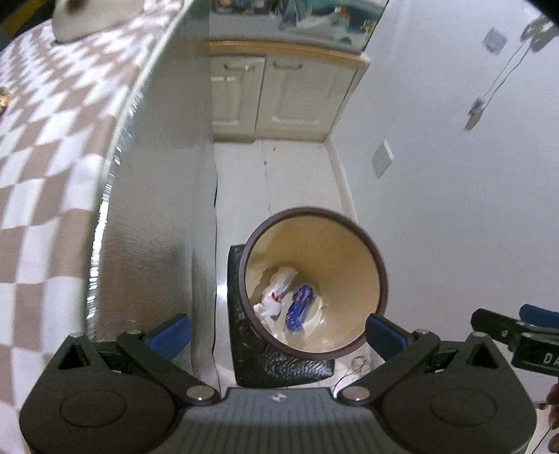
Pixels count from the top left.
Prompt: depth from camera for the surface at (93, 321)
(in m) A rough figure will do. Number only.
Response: 0.10

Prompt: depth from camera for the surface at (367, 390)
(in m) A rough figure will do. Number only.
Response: 0.06

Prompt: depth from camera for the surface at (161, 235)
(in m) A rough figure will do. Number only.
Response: 0.26

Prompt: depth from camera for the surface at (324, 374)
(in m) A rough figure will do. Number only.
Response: 0.59

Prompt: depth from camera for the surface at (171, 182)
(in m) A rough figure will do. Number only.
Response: 0.31

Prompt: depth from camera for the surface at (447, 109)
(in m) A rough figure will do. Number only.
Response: 0.50

